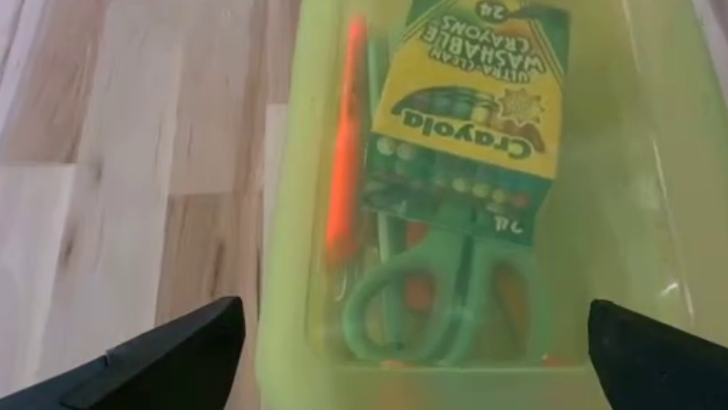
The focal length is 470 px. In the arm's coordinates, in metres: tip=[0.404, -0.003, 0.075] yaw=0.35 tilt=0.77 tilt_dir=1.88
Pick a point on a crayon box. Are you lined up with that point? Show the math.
Crayon box: at (480, 86)
Spot straight below the gripper: (400, 376)
Gap right in the image ≈ 0.030 m
Gap up in the image ≈ 0.104 m
Image right, in the arm's axes = (cos(yaw), sin(yaw)) = (cos(0.35), sin(0.35)) = (0.939, 0.343)
Image up, in the arm's axes = (-sin(yaw), cos(yaw)) = (-0.343, 0.939)
Move = gap right · image right + gap up · image up = 0.030 · (0.939, 0.343) + 0.104 · (-0.343, 0.939) = (-0.008, 0.108) m
Goal = tip + move = (0.404, -0.003) + (-0.008, 0.108) = (0.396, 0.105) m
Length of the move = √((-0.008)² + 0.108²) = 0.108 m
Lined up (within 0.02 m)? 0.108 ≥ 0.02, so no
